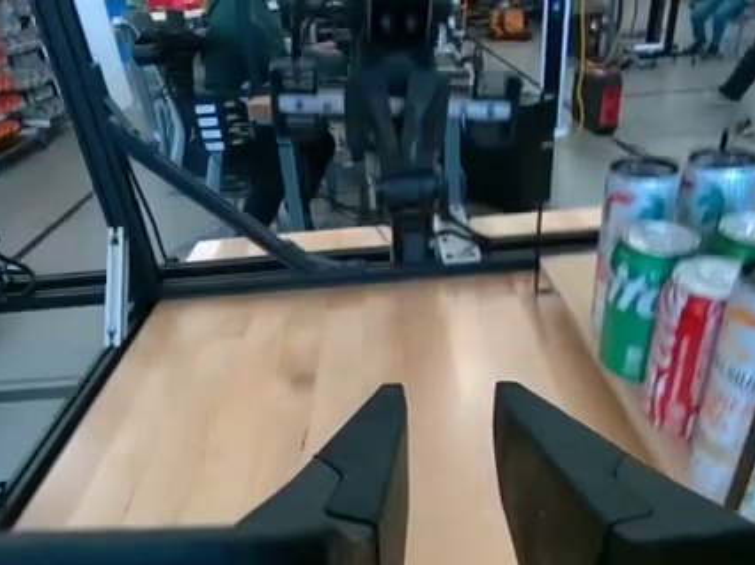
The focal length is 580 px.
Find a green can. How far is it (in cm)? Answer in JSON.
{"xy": [656, 241], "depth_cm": 42.4}
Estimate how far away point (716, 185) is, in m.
0.46
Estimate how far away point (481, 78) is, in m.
0.43
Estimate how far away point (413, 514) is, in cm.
44.1
